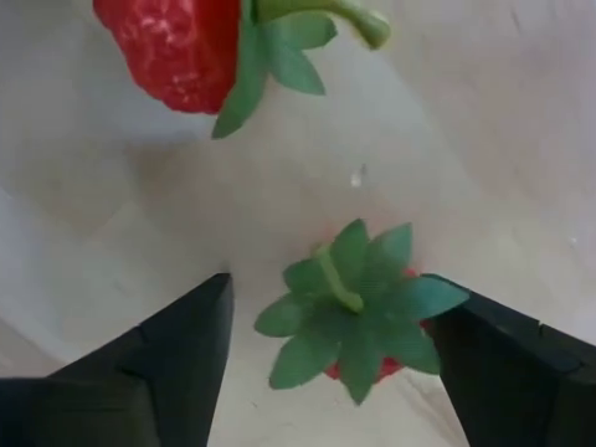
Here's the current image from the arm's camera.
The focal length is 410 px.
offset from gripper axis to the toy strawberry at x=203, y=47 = left: 3 centimeters / up: 6 centimeters
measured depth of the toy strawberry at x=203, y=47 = 6 centimeters
